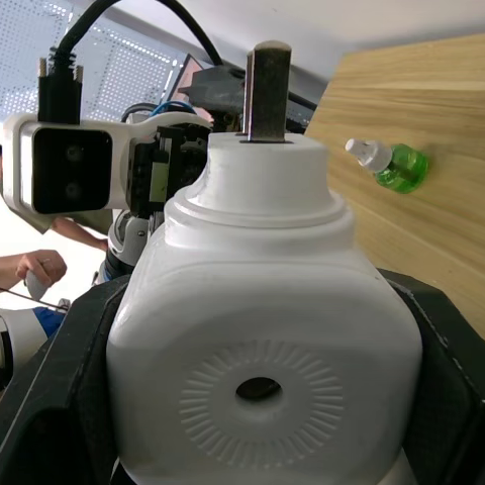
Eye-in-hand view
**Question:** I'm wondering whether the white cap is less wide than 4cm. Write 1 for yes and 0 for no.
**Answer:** 1

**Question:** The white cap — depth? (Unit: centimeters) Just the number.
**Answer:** 36.2

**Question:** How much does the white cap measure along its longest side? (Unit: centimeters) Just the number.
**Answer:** 4.3

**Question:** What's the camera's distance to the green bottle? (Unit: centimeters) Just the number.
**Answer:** 37.5

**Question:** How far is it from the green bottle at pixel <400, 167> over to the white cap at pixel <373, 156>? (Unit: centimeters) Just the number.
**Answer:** 3.5

